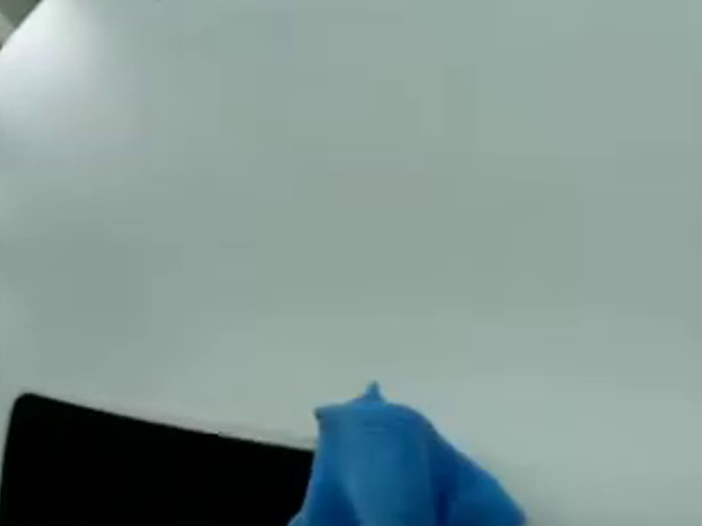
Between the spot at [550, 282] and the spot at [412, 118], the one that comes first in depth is the spot at [550, 282].
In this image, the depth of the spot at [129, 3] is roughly 42.1 cm.
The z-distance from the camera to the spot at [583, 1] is 22.9 cm.
